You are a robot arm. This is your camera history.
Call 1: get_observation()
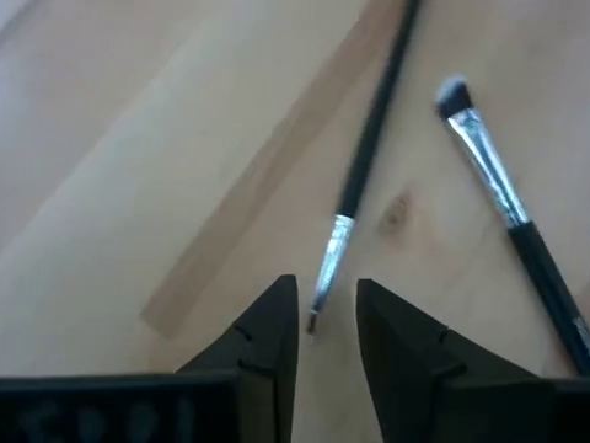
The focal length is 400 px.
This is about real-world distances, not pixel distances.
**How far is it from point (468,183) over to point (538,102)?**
approximately 42 mm

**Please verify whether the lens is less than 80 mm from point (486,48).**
no

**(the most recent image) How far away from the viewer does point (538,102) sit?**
approximately 139 mm

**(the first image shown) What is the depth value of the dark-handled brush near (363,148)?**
approximately 128 mm

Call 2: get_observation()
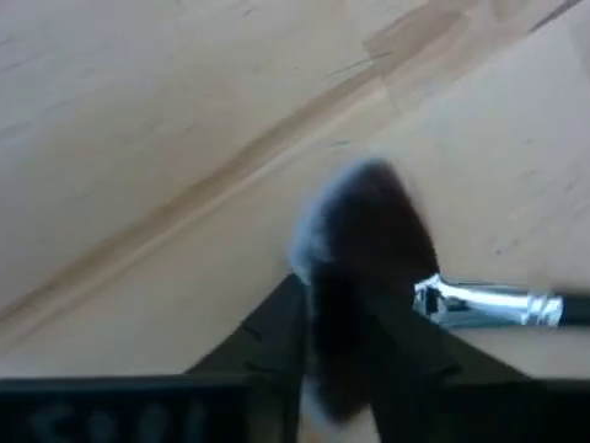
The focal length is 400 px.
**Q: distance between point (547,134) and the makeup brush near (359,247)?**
approximately 69 mm

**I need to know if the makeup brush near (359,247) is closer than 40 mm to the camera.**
no

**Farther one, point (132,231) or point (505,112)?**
point (505,112)

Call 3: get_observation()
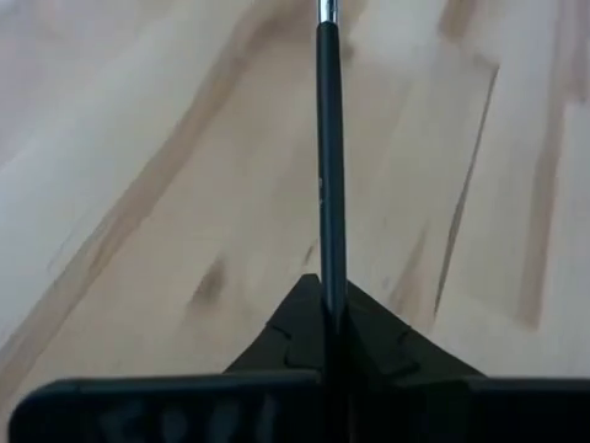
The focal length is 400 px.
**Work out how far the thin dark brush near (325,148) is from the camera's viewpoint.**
approximately 97 mm

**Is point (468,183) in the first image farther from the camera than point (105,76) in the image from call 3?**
no

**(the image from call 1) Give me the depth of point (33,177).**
approximately 120 mm

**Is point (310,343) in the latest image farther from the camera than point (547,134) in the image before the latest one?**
no

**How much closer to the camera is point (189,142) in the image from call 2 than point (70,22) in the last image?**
90 mm

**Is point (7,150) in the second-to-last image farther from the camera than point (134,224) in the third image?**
no

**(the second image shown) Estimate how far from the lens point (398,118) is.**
approximately 107 mm

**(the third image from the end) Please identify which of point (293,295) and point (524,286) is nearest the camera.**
point (293,295)

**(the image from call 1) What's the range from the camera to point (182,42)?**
approximately 135 mm

